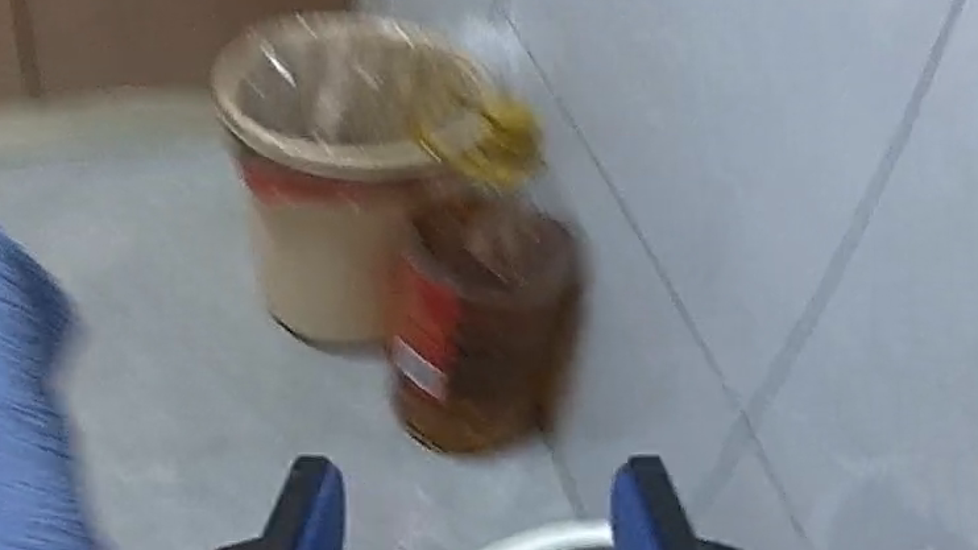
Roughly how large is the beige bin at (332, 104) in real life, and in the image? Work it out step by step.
Real size ≈ 32.1 cm
Opposite edges: (262, 287), (379, 17)
Apparent size = √((379 − 262)² + (287 − 17)²) = 294 px
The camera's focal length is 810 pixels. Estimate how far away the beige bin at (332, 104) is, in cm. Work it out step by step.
Distance from the camera = focal length × real size / apparent size = 810 × 32.1 / 294 = 88.4 cm
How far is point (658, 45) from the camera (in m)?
0.558
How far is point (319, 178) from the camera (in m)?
0.685
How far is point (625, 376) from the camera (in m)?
0.654
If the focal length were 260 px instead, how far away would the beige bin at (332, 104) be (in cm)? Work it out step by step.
Distance from the camera = focal length × real size / apparent size = 260 × 32.1 / 294 = 28.4 cm
